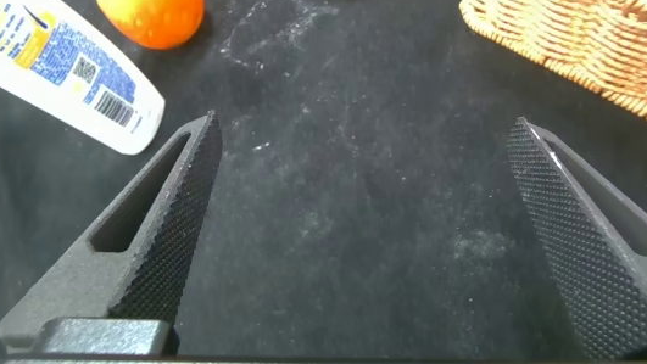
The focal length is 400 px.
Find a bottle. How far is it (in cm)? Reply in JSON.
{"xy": [24, 43], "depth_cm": 20.6}
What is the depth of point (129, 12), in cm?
28.1
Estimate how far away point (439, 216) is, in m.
0.20
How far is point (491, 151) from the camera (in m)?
0.21
